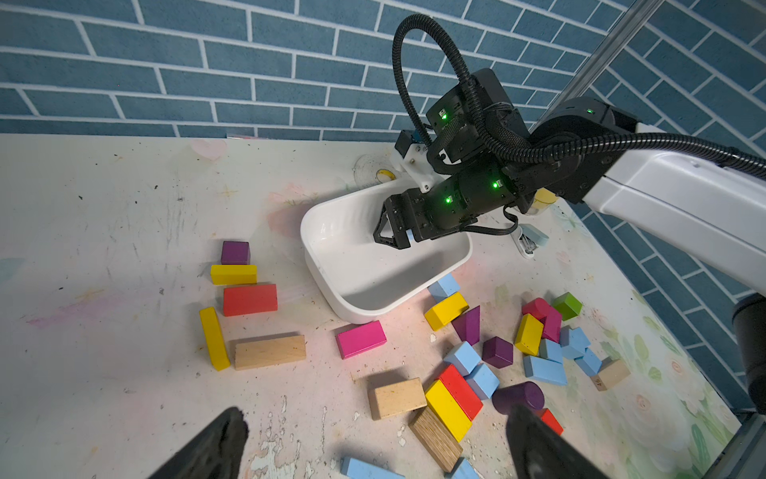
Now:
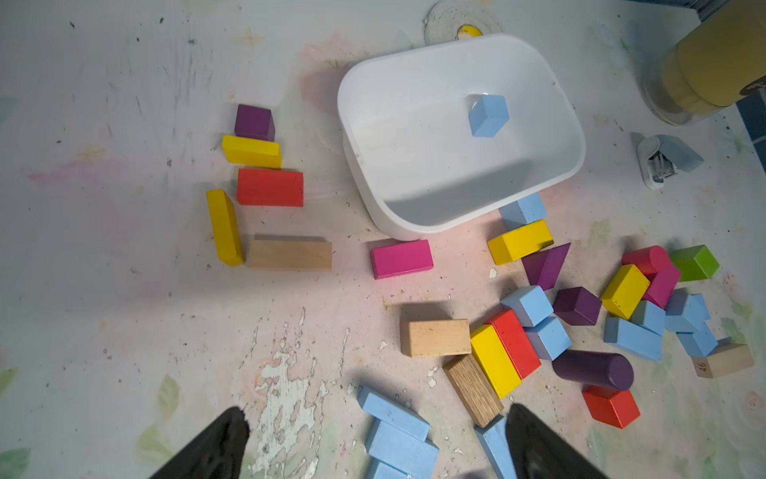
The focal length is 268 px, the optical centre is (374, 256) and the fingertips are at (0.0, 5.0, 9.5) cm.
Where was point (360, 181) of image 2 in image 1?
[321, 284]
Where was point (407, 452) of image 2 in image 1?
out of view
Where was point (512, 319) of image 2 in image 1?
[453, 371]
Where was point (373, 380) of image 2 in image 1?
[352, 450]
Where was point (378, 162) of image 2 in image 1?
[333, 268]
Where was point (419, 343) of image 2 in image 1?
[385, 404]
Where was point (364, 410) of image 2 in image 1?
[348, 476]
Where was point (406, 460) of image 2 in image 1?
out of view
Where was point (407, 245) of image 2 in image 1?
[364, 327]
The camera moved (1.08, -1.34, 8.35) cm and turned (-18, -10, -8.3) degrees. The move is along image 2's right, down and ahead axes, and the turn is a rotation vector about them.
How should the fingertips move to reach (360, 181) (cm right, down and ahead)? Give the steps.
Match in image 1: (321, 284)
Lens distortion: small, but non-square pixels can throw off triangulation
Depth ≈ 24.8 cm
Right of the camera ≈ -1.3 cm
Down from the camera ≈ -6.5 cm
From the fingertips = (right, down, depth) − fingertips = (-1.3, -6.5, 24.8) − (0.0, 5.0, 9.5) = (-1.3, -11.5, 15.3) cm
Is that point where the fingertips would close? no
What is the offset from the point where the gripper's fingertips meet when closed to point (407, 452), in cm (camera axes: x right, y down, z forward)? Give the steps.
Match in image 1: out of view, so can't triangulate
Depth ≈ 23.3 cm
Right of the camera ≈ 2.9 cm
Down from the camera ≈ 15.9 cm
From the fingertips = (right, down, depth) − fingertips = (2.9, 15.9, 23.3) − (0.0, 5.0, 9.5) = (2.9, 10.9, 13.8) cm
Is that point where the fingertips would close? no
